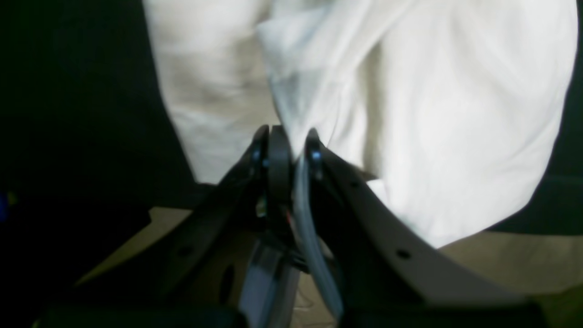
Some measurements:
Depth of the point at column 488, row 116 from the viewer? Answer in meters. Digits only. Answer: 0.156
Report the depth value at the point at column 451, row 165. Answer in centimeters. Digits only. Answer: 17.4
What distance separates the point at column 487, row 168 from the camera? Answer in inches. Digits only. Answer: 6.7
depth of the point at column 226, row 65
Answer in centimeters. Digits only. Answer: 17.7
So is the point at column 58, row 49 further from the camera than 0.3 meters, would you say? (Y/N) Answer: N
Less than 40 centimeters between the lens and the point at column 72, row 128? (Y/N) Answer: Y
